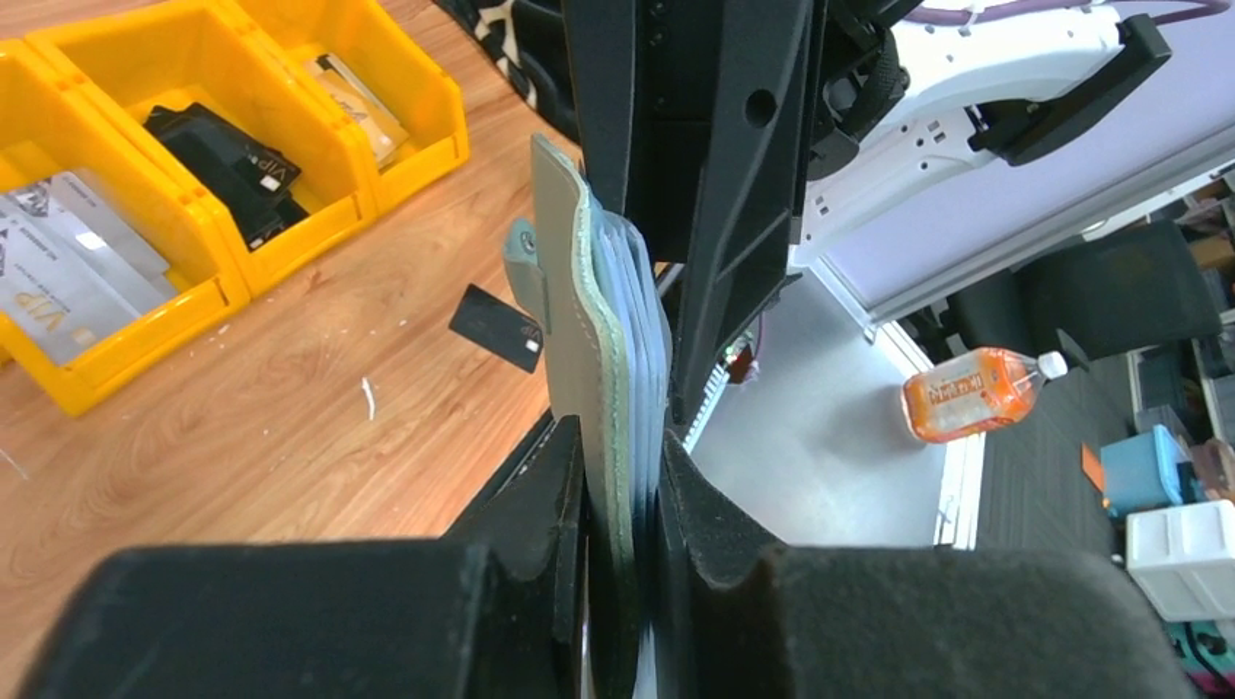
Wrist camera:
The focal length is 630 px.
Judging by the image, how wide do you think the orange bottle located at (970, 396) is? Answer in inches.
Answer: 4 in
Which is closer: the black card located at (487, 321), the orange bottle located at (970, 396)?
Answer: the black card
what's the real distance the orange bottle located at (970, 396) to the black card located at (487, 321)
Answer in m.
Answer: 0.64 m
